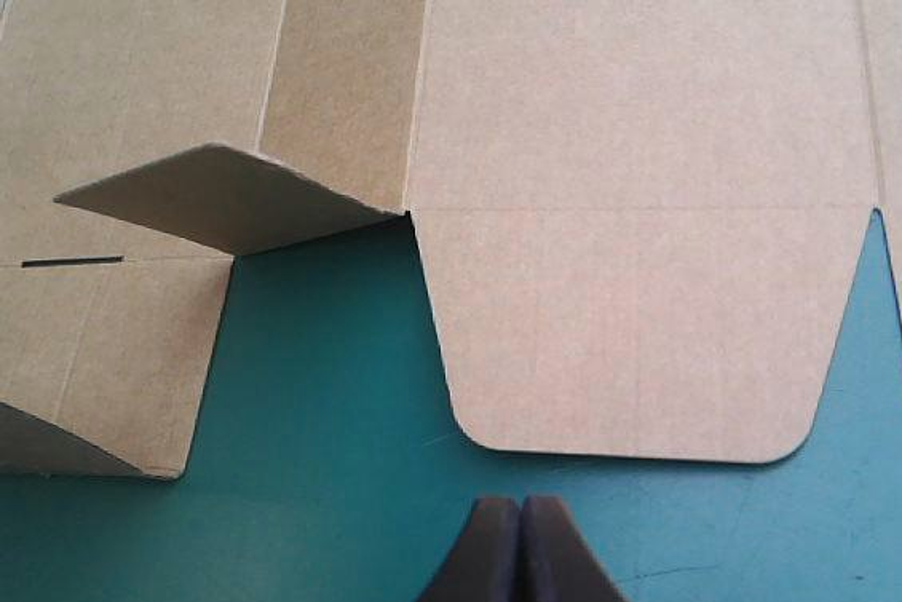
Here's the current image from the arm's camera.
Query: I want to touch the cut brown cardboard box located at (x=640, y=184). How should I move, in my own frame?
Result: Right 5.2 centimetres; up 2.1 centimetres; forward 22.4 centimetres.
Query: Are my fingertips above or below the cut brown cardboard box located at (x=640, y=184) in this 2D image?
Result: Below.
